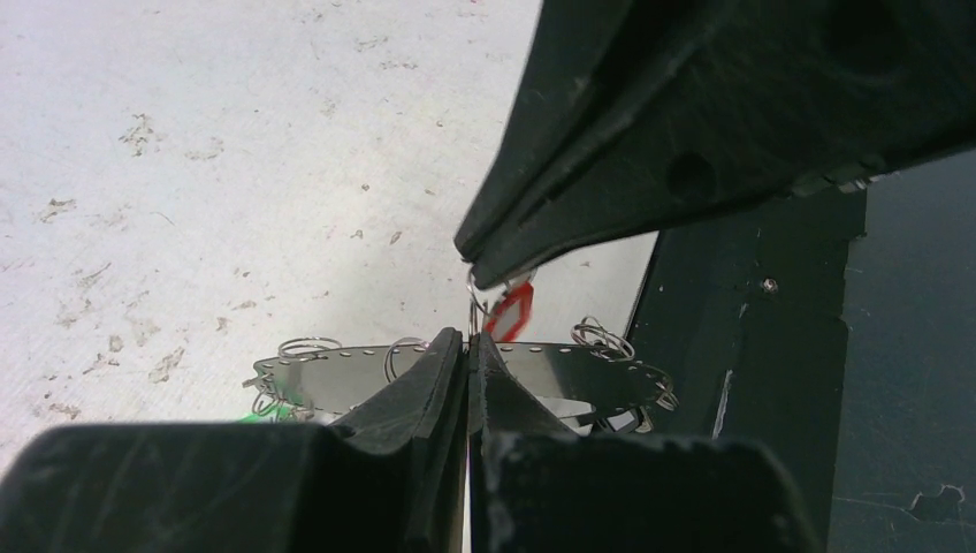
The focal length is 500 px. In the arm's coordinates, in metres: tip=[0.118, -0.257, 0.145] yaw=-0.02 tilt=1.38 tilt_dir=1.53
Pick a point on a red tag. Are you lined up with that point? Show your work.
Red tag: at (506, 319)
Where the gripper would land, going straight down: (446, 432)
Gap right in the picture ≈ 0.014 m
Gap up in the picture ≈ 0.012 m
Picture right, in the arm's axes = (cos(yaw), sin(yaw)) = (cos(-0.02), sin(-0.02)) = (1.000, -0.020)
Picture up, in the arm's axes = (-sin(yaw), cos(yaw)) = (0.020, 1.000)
Move = gap right * picture right + gap up * picture up = 0.014 * (1.000, -0.020) + 0.012 * (0.020, 1.000) = (0.014, 0.012) m
Goal = tip + move = (0.118, -0.257) + (0.014, 0.012) = (0.132, -0.245) m
Length of the move = sqrt(0.014^2 + 0.012^2) = 0.018 m
Lined up (within 0.02 m)? 0.018 < 0.02, so yes
